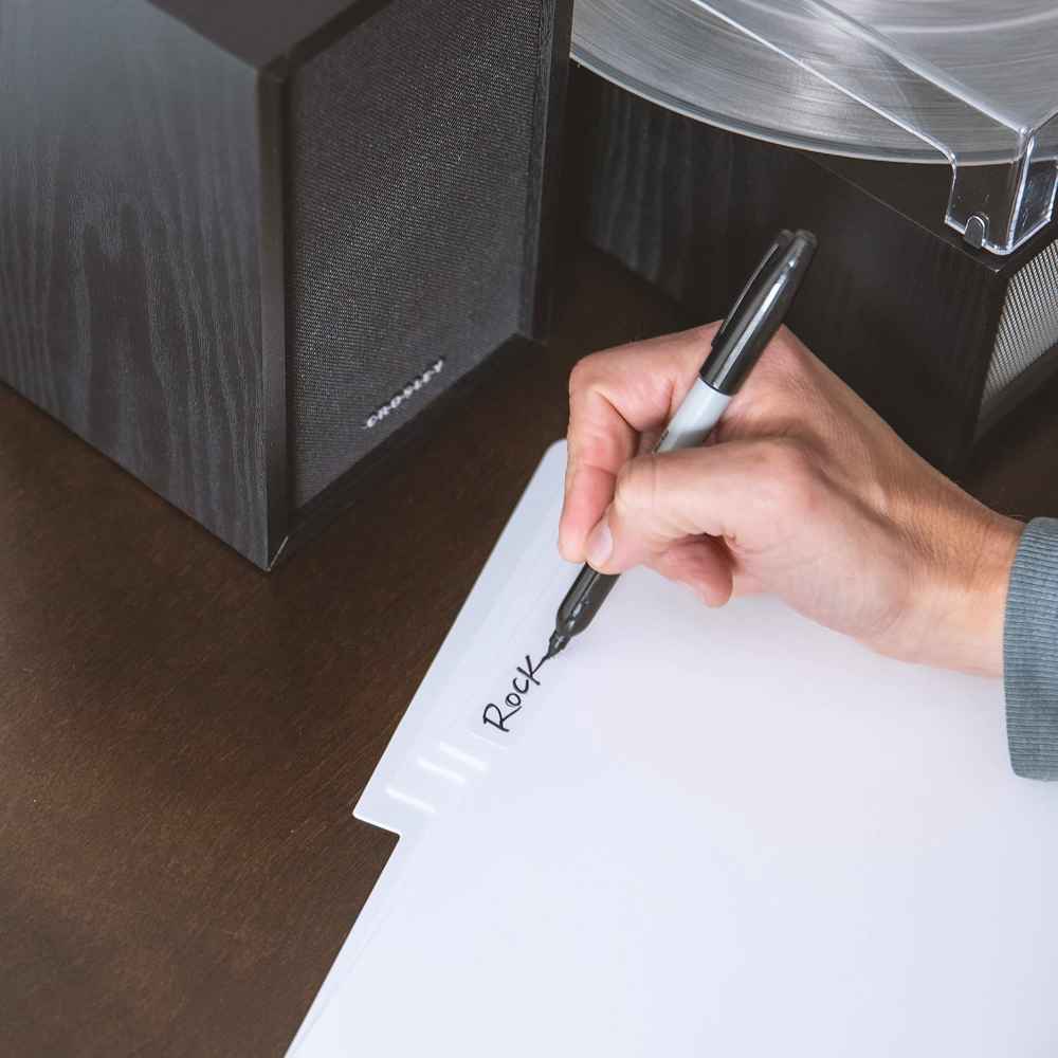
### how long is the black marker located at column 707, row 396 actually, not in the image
Roughly 137 mm.

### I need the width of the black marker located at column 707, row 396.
Roughly 10 mm.

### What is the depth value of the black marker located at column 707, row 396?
Roughly 734 mm.

